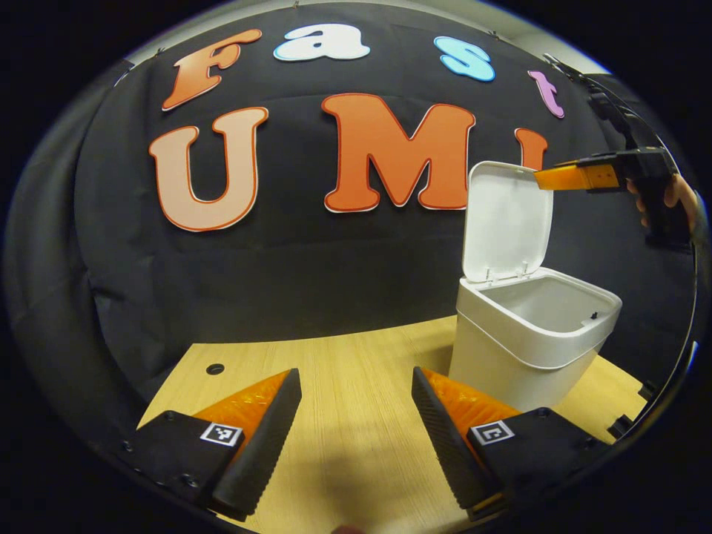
Tell me: the spot at [448, 306] or the spot at [444, 354], which is nearer the camera? Reply in plain English. Of the two, the spot at [448, 306] and the spot at [444, 354], the one nearest the camera is the spot at [444, 354].
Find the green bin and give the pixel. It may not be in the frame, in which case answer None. None
What's the z-distance of the spot at [359, 96] from the camera (meters)? Reply in plain English. The spot at [359, 96] lies at roughly 0.182 meters from the camera.
From where this photo was taken, how far away is the wooden table @ [354, 445] (meters)? Reply in plain English. It may not be in the frame, in which case answer None. Measured from the camera, the wooden table @ [354, 445] is 0.147 meters away.
Locate a white garbage bin with one point. It may not be in the frame, in which case answer None. [518, 356]
